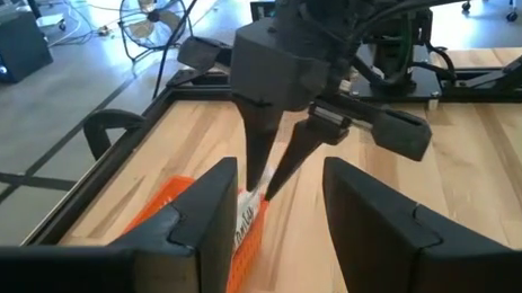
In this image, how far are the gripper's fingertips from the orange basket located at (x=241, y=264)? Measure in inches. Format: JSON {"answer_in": 9.1}
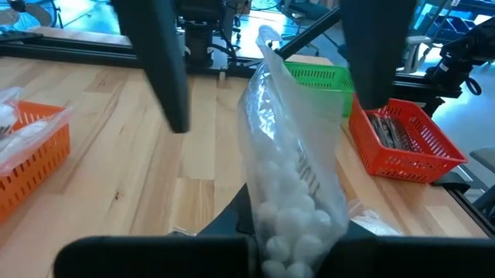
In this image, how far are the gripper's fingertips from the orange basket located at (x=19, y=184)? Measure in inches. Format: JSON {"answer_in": 10.4}
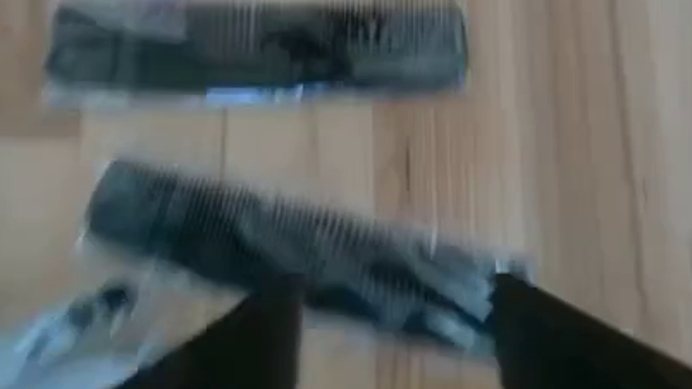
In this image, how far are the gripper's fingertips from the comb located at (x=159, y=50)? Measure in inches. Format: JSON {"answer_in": 4.3}
